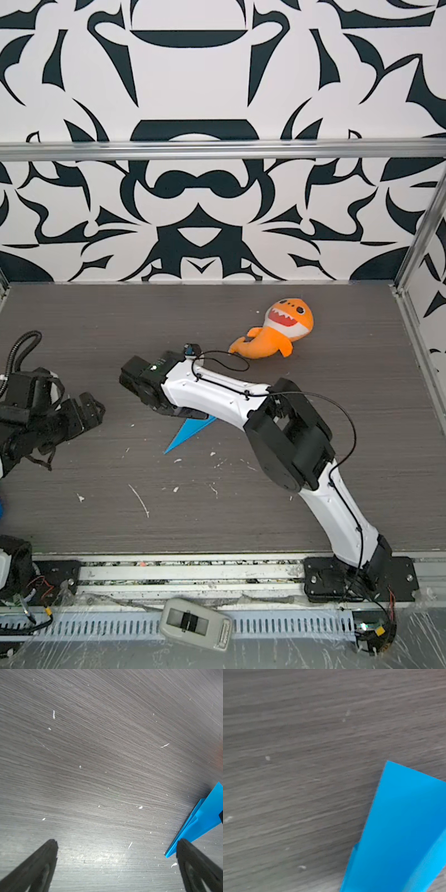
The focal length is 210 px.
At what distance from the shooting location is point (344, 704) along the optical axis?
0.508ft

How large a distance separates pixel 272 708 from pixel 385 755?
0.080 m

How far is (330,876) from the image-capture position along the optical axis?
143 mm

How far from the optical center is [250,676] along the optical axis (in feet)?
0.522

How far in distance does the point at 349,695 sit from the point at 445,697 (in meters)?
0.076

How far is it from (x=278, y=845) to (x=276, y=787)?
1.41 inches

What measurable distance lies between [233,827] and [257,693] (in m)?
0.082

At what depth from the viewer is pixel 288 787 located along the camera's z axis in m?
0.151

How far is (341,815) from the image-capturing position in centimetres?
14.7

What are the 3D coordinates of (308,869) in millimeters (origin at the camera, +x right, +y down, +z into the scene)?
(-16, 56, 144)

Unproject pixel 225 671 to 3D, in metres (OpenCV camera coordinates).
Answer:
(-0.065, -0.065, 0.160)

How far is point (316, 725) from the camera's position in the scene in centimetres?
15.4

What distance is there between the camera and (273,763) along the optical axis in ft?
0.501

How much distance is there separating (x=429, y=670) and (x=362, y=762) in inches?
3.48

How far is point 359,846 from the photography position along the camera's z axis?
0.432 ft

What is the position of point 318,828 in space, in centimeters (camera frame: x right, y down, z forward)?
(-1.0, 3.1, 14.7)

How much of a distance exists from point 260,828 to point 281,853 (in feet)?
0.065

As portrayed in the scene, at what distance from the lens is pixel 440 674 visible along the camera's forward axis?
155 mm
